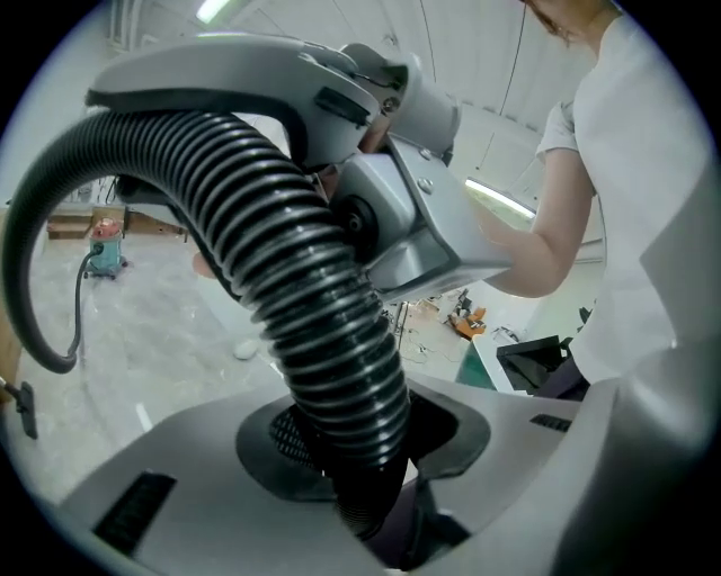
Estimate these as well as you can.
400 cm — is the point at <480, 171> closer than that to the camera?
yes
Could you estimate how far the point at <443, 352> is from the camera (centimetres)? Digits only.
256.3
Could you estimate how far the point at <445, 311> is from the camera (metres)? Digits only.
4.682
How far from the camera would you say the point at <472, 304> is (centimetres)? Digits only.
496.6
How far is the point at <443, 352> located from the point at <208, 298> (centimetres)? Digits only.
313.7
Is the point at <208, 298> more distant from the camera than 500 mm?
yes
